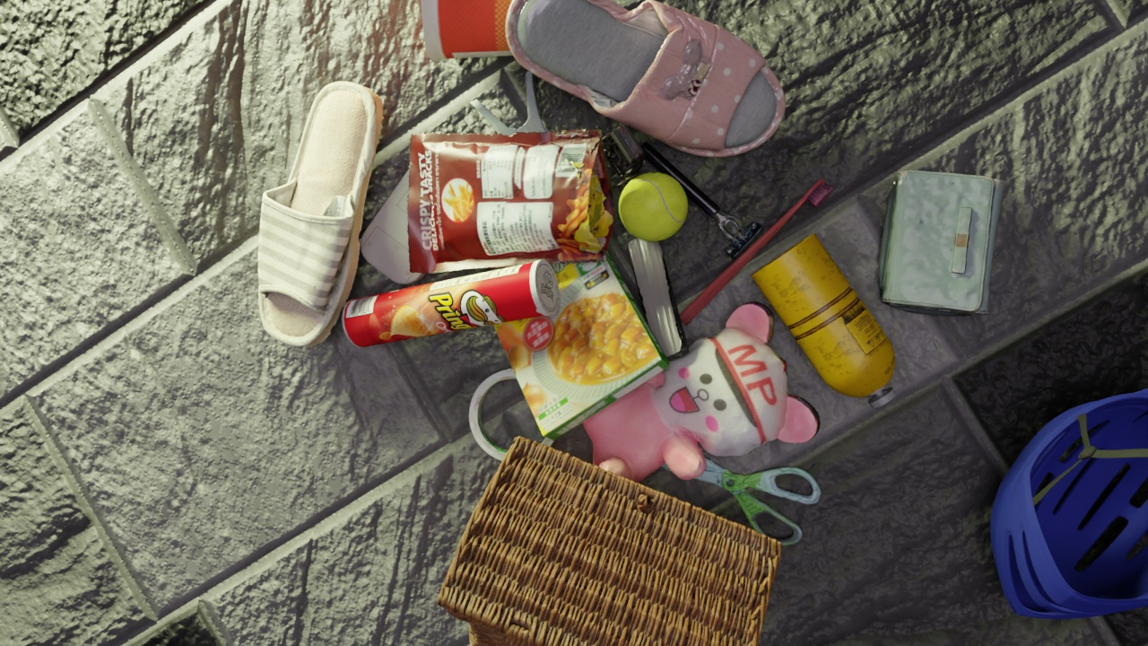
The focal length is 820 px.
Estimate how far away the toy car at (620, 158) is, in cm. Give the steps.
Edge pixels: (613, 124), (635, 176)
Real size: about 5.3 cm
Apparent size = sqrt((635 - 613)^2 + (176 - 124)^2) = 56 px
Distance = focal length * real size / apparent size = 820 * 5.3 / 56 = 77.6 cm
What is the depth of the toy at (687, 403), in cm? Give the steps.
Edge pixels: (592, 457), (786, 367)
Real size: about 20.0 cm
Apparent size = sqrt((786 - 592)^2 + (457 - 367)^2) = 214 px
Distance = focal length * real size / apparent size = 820 * 20.0 / 214 = 76.6 cm
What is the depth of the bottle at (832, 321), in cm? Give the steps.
Edge pixels: (781, 254), (886, 402)
Real size: about 16.8 cm
Apparent size = sqrt((886 - 781)^2 + (402 - 254)^2) = 181 px
Distance = focal length * real size / apparent size = 820 * 16.8 / 181 = 76.1 cm
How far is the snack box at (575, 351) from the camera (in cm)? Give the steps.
Edge pixels: (553, 263), (624, 395)
Real size: about 14.1 cm
Apparent size = sqrt((624 - 553)^2 + (395 - 263)^2) = 150 px
Distance = focal length * real size / apparent size = 820 * 14.1 / 150 = 77.1 cm
